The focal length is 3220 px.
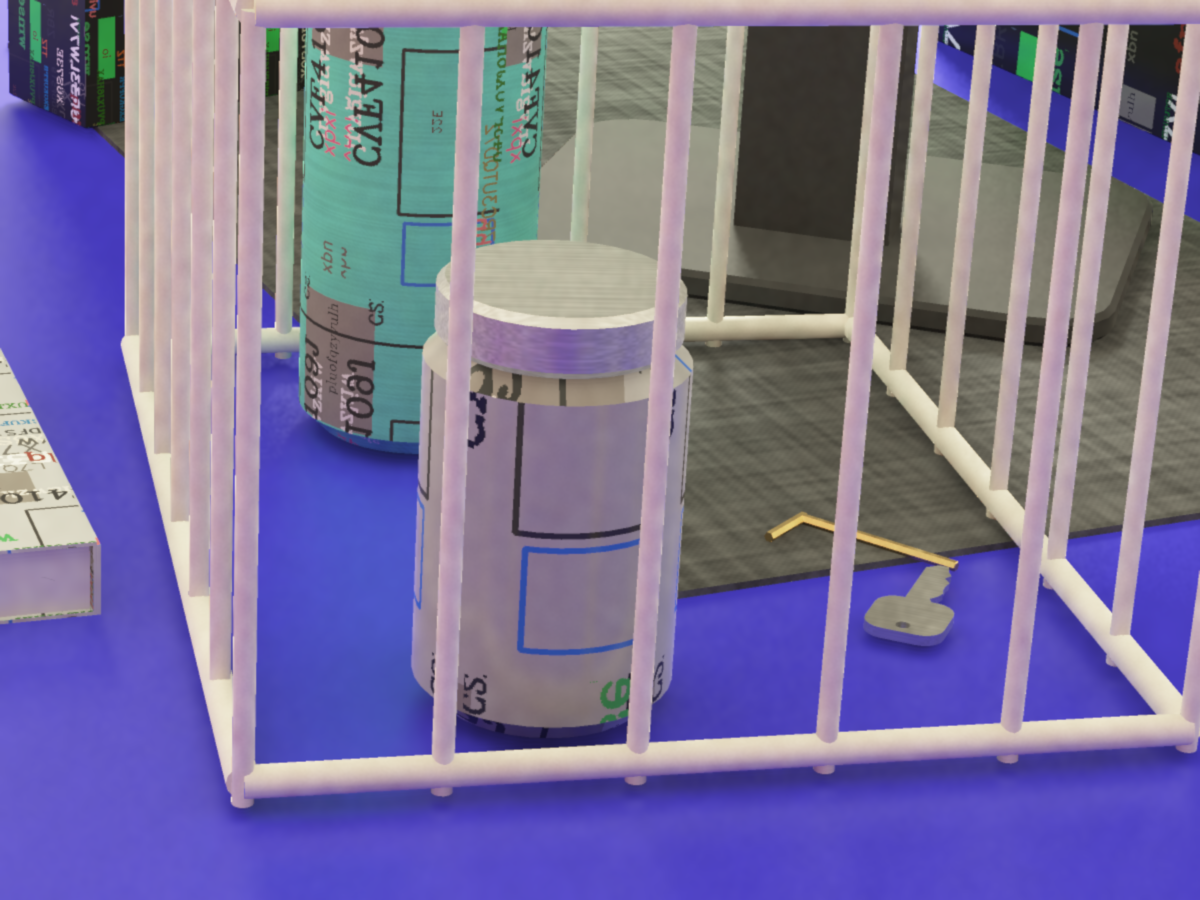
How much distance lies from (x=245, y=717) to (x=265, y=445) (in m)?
0.227

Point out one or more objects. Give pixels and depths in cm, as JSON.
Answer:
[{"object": "hex key", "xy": [861, 539], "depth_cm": 89.9}]

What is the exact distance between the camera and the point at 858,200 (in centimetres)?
103.3

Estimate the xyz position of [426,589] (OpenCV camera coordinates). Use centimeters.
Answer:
(-4.2, 3.4, 77.8)

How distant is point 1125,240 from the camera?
1134mm

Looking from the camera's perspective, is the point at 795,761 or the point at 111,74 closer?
the point at 795,761

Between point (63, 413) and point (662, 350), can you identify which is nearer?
point (662, 350)

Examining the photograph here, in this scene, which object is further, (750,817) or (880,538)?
(880,538)

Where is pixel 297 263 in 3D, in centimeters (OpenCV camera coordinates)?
(-10.3, -6.3, 109.4)

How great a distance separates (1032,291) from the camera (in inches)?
42.43

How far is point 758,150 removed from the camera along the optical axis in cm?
111.4

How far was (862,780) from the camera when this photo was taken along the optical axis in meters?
0.774

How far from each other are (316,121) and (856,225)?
20.4 cm

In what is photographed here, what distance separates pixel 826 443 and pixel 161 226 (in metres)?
0.215

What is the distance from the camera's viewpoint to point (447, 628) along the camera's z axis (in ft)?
2.409

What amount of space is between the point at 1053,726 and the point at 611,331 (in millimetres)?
149

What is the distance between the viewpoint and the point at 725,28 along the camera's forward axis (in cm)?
141.5

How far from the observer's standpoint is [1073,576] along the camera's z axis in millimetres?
864
